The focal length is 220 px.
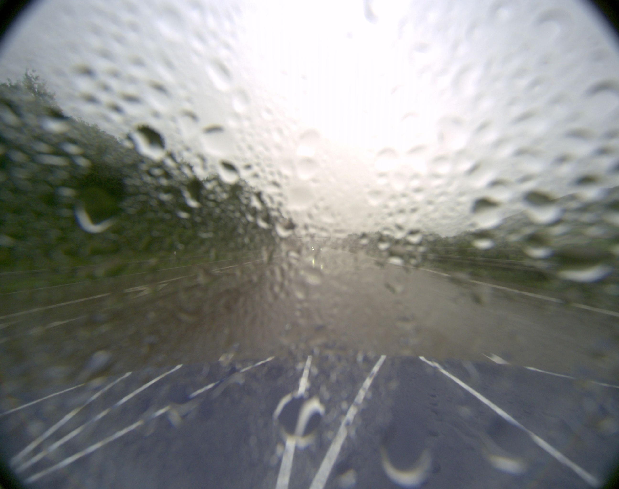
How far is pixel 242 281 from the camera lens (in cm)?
1039

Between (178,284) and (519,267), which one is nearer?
(519,267)

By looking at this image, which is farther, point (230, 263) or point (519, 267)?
point (230, 263)

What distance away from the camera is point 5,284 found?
11.2 meters

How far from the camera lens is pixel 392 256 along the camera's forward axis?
19.6m

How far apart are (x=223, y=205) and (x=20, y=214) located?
30.3 metres

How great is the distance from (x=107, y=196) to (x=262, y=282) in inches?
1315

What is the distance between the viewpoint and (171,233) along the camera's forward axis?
26.3m

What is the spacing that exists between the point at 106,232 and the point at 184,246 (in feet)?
31.7

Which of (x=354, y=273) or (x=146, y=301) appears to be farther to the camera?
(x=354, y=273)

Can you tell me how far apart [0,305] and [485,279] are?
56.3ft

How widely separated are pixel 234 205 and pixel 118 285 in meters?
47.2

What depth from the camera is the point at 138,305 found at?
6.53 metres

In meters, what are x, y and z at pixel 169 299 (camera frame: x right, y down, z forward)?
(-4.69, 1.73, 7.24)

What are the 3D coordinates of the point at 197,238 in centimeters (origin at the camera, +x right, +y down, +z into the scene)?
(-1709, -128, 3279)

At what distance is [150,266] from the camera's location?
19631 mm

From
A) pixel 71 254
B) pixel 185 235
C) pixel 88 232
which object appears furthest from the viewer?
pixel 185 235

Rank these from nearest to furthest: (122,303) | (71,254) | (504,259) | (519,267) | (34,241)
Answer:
(122,303) < (519,267) < (504,259) < (34,241) < (71,254)

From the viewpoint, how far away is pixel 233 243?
43.9 metres

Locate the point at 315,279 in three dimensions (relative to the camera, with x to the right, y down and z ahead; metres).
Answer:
(0.22, 1.50, 10.20)

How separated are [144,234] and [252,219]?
163ft

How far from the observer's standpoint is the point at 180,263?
1984 cm

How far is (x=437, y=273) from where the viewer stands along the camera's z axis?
10.5m
